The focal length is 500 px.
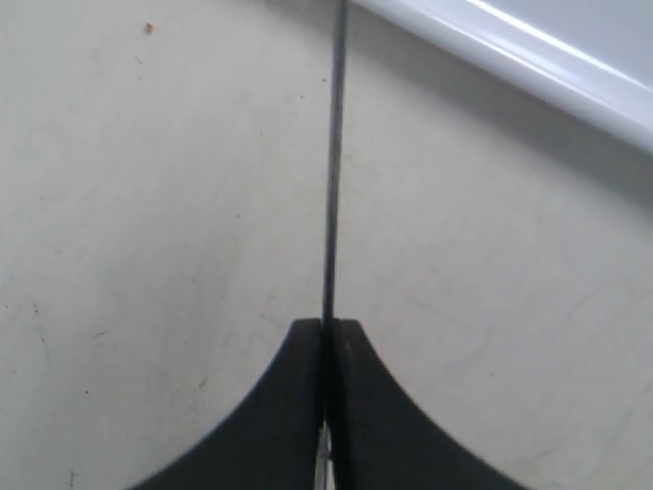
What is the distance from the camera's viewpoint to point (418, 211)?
0.546 ft

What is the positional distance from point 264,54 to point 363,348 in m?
0.114

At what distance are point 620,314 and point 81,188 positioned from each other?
0.192m

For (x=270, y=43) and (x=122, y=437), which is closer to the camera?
(x=270, y=43)

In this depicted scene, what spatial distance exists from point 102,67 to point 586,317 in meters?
0.187

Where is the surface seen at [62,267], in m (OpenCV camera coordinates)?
(-0.102, 0.018, 0.198)

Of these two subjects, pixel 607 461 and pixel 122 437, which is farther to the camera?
pixel 122 437

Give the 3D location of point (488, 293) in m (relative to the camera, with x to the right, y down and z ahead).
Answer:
(0.053, 0.023, 0.164)

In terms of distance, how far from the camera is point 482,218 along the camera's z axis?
16.3cm

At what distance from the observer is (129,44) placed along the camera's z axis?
0.601 feet

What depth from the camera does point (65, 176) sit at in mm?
194

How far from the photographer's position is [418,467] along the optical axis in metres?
0.063

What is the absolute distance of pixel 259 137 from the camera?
0.576ft

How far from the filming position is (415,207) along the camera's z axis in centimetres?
16.7

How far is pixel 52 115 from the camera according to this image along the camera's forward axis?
0.193 meters

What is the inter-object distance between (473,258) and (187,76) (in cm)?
11.8

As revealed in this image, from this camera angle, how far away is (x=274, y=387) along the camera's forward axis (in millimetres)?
85

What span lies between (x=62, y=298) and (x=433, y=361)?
5.66 inches

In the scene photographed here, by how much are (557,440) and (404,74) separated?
0.129 metres

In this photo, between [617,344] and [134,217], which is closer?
[617,344]

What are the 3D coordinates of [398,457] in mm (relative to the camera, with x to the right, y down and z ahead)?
(10, 31, 66)
